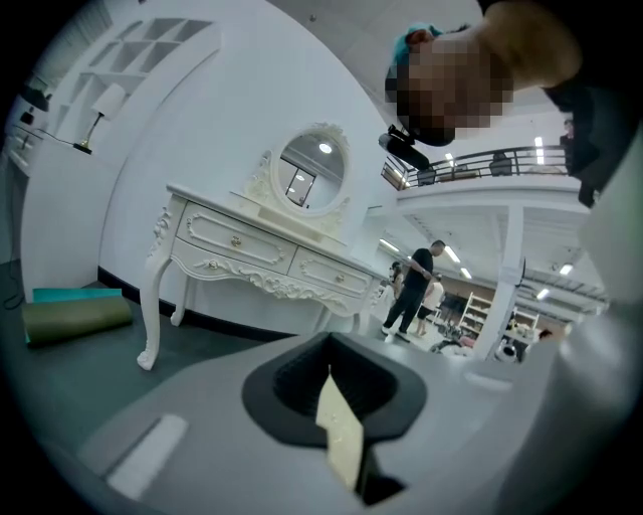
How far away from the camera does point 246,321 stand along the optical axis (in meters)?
0.90

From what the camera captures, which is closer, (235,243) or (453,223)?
(235,243)

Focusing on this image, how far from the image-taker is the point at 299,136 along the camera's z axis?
2.686ft

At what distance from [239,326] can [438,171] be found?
427.9 cm

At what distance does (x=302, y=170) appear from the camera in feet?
2.99

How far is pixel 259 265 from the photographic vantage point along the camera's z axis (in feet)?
1.62

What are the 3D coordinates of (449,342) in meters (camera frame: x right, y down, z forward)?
(1.292, 0.867, 1.188)

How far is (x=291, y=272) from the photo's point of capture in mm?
551

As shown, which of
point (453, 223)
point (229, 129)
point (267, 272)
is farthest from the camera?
point (453, 223)

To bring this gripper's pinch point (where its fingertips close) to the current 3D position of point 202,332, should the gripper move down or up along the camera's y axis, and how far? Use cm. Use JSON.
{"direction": "down", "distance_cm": 40.3}

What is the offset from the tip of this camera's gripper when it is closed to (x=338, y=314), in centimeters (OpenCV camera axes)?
(5.1, 18.9, 52.9)

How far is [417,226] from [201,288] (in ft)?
14.53

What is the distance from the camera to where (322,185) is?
973 millimetres

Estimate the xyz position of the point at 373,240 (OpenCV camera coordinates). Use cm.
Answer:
(154.3, -56.9, 467.2)

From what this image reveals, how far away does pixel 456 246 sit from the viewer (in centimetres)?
372.7

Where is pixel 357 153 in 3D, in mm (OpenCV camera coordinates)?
(240, -779, 977)

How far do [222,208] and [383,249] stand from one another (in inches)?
225.95

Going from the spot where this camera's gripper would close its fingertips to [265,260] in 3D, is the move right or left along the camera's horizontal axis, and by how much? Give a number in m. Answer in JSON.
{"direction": "left", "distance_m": 0.210}

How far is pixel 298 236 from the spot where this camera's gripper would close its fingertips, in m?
0.44

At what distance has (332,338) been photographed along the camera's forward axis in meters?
0.10

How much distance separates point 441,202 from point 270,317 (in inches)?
121.74

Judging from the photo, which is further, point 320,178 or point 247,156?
point 320,178

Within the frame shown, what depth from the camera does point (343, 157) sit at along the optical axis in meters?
0.96

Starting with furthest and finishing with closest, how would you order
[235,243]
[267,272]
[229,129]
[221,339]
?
[221,339]
[229,129]
[267,272]
[235,243]

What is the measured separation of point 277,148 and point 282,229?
2.073 feet

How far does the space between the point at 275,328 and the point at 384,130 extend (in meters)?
1.86

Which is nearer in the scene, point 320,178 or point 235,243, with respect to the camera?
point 235,243
